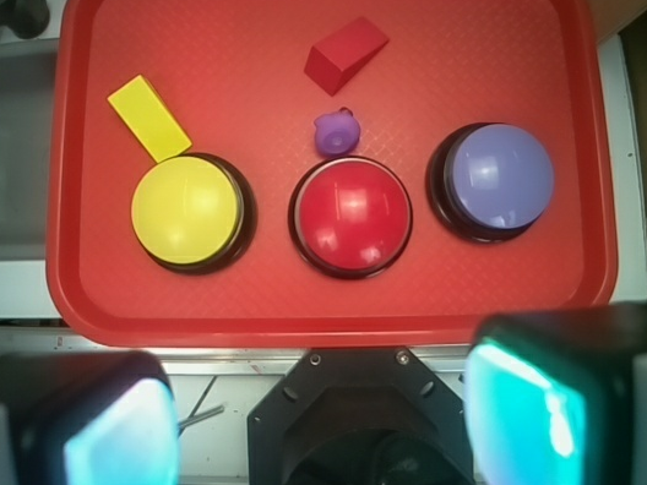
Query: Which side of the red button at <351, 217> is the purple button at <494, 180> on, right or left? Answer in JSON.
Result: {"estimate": "right"}
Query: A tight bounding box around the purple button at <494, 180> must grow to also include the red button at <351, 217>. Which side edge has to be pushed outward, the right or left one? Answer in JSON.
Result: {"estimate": "left"}
